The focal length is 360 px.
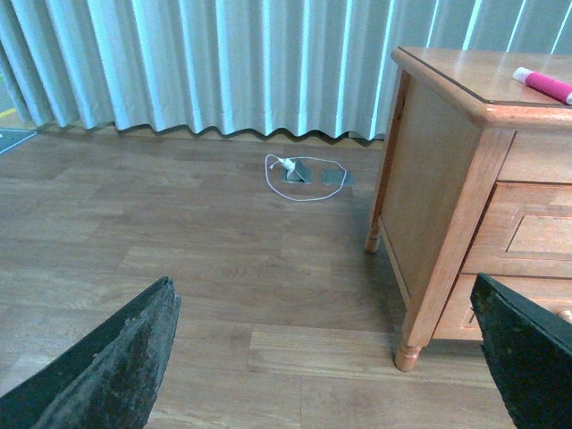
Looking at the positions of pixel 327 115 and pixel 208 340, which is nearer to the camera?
pixel 208 340

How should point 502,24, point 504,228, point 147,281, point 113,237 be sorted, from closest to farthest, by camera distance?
point 504,228
point 147,281
point 113,237
point 502,24

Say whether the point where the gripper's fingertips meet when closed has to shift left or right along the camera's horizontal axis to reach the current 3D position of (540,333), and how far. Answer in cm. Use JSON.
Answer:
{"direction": "right", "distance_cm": 4.3}

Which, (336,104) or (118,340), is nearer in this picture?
(118,340)

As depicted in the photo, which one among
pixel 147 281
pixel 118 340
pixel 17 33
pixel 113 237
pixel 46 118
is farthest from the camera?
pixel 46 118

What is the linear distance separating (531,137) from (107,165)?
1346 millimetres

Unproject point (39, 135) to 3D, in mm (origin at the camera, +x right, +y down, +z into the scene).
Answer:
(-1083, -371, 1555)

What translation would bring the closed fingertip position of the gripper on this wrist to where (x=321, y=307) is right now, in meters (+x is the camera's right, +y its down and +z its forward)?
(0.071, 0.182, 0.711)

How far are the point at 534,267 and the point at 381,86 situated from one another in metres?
1.101

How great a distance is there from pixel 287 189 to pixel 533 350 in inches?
46.88

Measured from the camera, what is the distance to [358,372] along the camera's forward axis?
0.675 m

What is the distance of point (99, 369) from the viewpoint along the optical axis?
0.212 ft

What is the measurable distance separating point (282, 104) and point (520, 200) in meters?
1.231

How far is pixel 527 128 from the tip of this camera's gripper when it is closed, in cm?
39.4

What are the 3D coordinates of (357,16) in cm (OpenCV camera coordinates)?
(27.1, -76.1, 132.6)

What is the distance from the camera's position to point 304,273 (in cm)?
90.9

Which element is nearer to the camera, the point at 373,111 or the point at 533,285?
the point at 533,285

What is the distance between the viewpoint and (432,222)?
0.538 meters

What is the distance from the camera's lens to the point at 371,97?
1.471 metres

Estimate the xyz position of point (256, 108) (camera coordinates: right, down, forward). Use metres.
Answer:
(-0.129, -0.485, 1.556)

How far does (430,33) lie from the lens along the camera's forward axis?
4.229ft

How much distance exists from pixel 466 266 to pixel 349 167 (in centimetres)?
95.8

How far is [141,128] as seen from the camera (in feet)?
5.486

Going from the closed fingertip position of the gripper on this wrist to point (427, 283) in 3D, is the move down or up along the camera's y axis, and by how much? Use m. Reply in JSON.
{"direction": "down", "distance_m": 0.078}

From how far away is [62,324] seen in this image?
747 mm

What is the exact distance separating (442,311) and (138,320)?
577 millimetres

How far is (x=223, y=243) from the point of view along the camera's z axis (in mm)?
992
